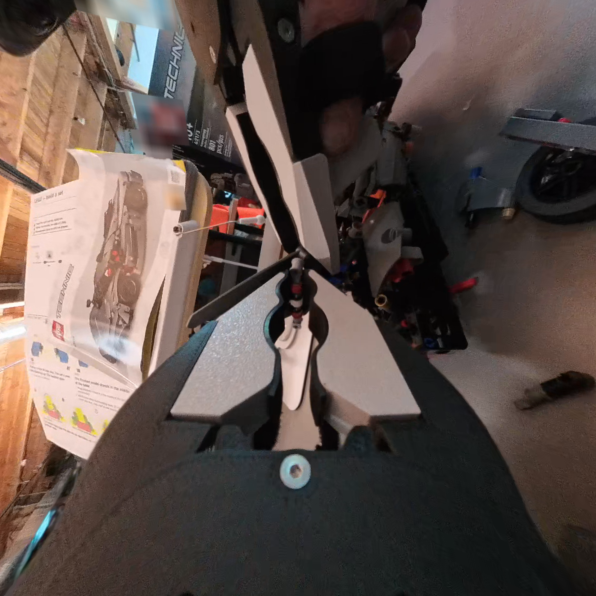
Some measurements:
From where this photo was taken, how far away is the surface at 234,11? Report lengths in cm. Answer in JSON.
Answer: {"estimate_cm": 8.7}
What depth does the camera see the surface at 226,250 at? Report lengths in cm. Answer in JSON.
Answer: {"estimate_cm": 132.8}
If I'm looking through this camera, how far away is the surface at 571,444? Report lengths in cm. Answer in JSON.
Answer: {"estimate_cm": 10.7}
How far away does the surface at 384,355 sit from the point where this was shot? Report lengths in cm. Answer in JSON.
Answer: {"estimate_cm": 8.0}
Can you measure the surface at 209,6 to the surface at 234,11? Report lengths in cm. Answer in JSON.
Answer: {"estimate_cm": 1.5}
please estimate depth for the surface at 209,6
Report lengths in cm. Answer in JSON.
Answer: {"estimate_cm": 9.3}
